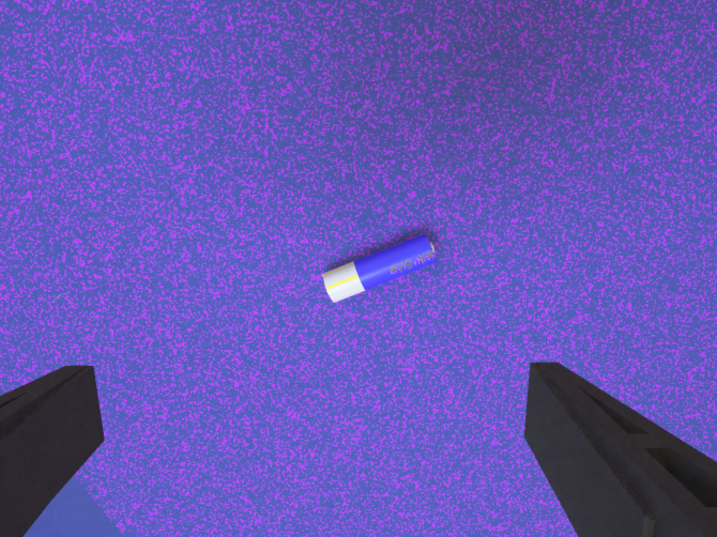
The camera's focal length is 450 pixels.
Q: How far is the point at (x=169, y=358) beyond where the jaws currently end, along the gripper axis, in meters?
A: 0.125
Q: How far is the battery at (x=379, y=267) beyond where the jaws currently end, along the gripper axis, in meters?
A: 0.114
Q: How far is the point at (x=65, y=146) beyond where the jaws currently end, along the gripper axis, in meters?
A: 0.128
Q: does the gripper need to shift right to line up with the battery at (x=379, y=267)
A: Yes.
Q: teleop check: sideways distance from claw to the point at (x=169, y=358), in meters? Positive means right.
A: -0.085
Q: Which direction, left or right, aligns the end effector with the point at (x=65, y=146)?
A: left
